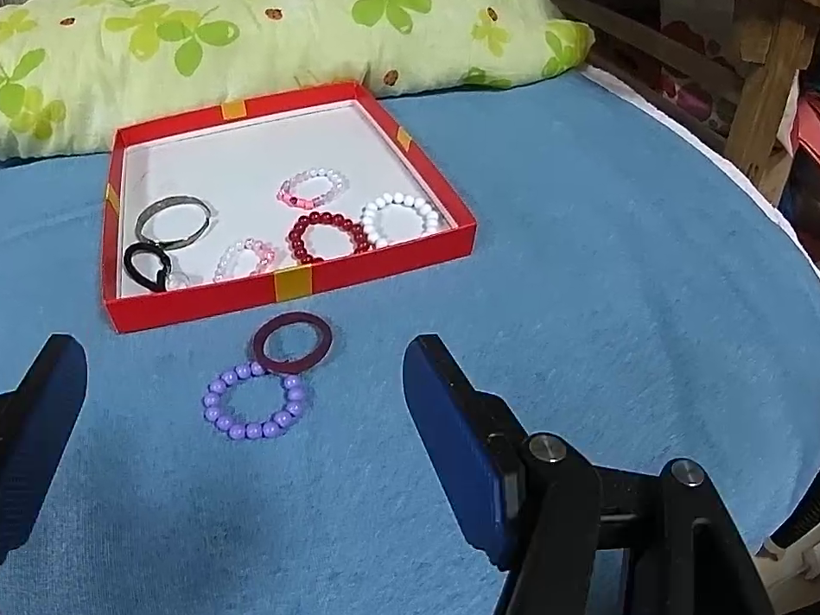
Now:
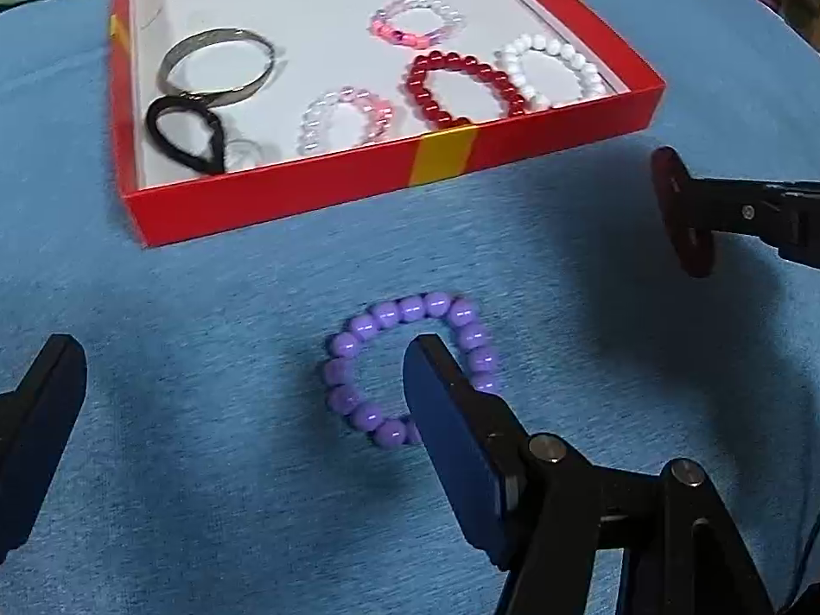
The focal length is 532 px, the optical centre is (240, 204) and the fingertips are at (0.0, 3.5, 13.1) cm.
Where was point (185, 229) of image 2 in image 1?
[139, 324]
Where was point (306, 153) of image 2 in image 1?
[216, 280]
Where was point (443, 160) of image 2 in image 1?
[299, 285]
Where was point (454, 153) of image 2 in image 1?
[302, 281]
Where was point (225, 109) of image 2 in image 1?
[173, 252]
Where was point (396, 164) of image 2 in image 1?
[268, 287]
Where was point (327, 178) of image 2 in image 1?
[225, 295]
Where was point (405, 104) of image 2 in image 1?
[287, 249]
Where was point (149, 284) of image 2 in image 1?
[116, 356]
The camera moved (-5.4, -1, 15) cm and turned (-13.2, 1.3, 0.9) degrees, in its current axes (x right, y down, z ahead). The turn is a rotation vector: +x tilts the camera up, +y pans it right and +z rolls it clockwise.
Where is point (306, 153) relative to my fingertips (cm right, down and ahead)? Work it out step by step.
In image 1: (216, 280)
Lens distortion: small
Without the rotation = (216, 280) rotated by (13.2, -1.3, -0.9) degrees = (204, 157)
Disparity in x = 204 - 306 = -102 px
Pixels from centre = 204 - 240 = -36 px
Depth = (focal length * move right - pixels from centre * move ahead) / disparity = (532 * (-5.4) - (-36) * 15) / (-102) = (-2872.8 - (-540)) / (-102) = -2332.8 / (-102) = 22.9 cm
Right of the camera = (x - centre x) * depth / focal length = (306 - 240) * 22.9 / 532 = 2.8 cm
Down from the camera = (y - centre y) * depth / focal length = (153 - 204) * 22.9 / 532 = -2.2 cm
Offset = (right, down, depth) - fingertips = (2.8, -2.2, 22.9) - (0.0, 3.5, 13.1) = (2.8, -5.7, 9.8) cm
If I closed now, would that point be between the fingertips? no
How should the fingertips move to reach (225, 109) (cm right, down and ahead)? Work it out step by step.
In image 1: (173, 252)
Lens distortion: small
Without the rotation = (173, 252) rotated by (13.2, -1.3, -0.9) degrees = (160, 130)
Disparity in x = 160 - 225 = -65 px
Pixels from centre = 160 - 240 = -80 px
Depth = (focal length * move right - pixels from centre * move ahead) / disparity = (532 * (-5.4) - (-80) * 15) / (-65) = (-2872.8 - (-1200)) / (-65) = -1672.8 / (-65) = 25.7 cm
Right of the camera = (x - centre x) * depth / focal length = (225 - 240) * 25.7 / 532 = -0.7 cm
Down from the camera = (y - centre y) * depth / focal length = (109 - 204) * 25.7 / 532 = -4.6 cm
Offset = (right, down, depth) - fingertips = (-0.7, -4.6, 25.7) - (0.0, 3.5, 13.1) = (-0.7, -8.1, 12.6) cm
If I closed now, would that point be between the fingertips? no
